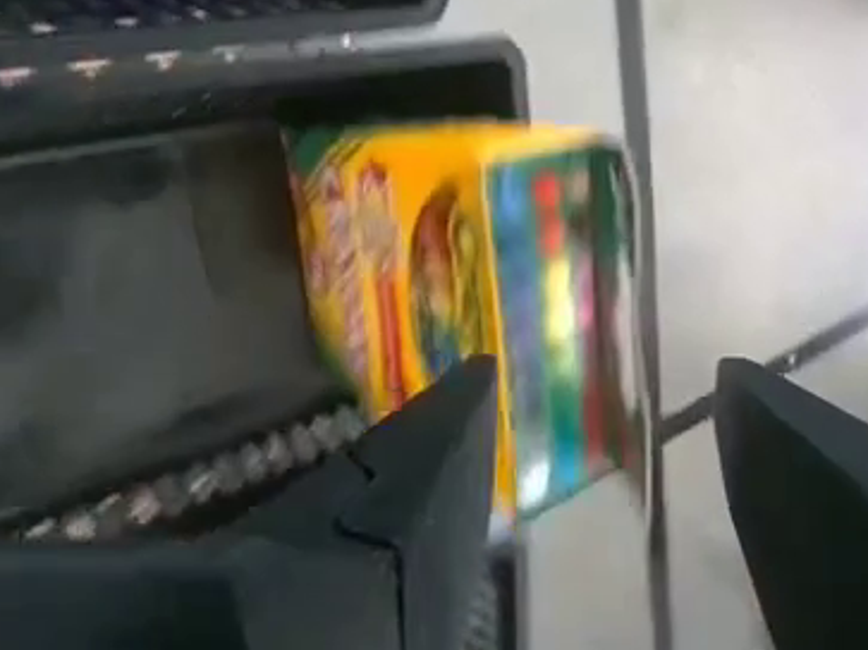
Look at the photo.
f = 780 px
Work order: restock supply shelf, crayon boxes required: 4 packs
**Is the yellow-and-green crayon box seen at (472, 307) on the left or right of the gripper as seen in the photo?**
Left

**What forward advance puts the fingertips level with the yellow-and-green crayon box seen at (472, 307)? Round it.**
4cm

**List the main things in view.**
Yellow-and-green crayon box, black containers, tiled floor, dark gripper jaws

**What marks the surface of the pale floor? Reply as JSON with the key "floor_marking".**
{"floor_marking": "dark straight lines between tiles"}

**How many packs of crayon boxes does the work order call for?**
4 packs

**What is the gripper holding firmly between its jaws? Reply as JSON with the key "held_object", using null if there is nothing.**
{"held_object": null}

